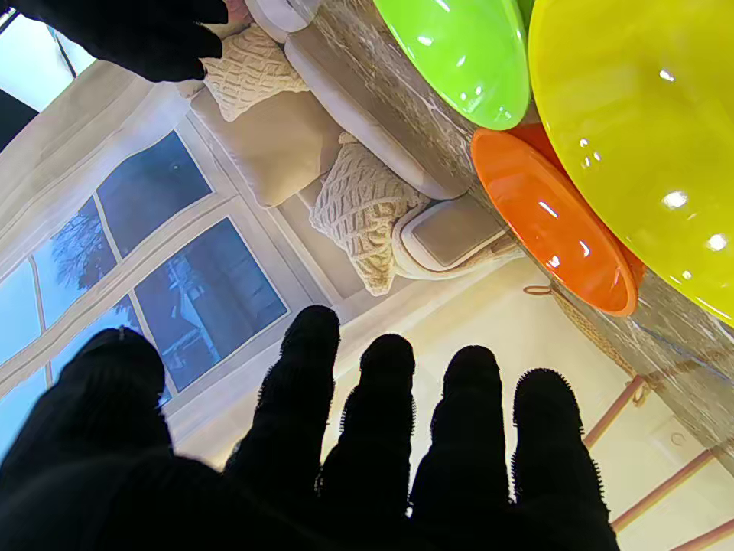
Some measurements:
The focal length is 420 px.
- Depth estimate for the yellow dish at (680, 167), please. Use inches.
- 6.6 inches
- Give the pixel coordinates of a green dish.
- (458, 53)
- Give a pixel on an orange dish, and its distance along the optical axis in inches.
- (556, 221), 12.0 inches
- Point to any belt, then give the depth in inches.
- not in view
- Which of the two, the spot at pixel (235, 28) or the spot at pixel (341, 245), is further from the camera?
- the spot at pixel (235, 28)
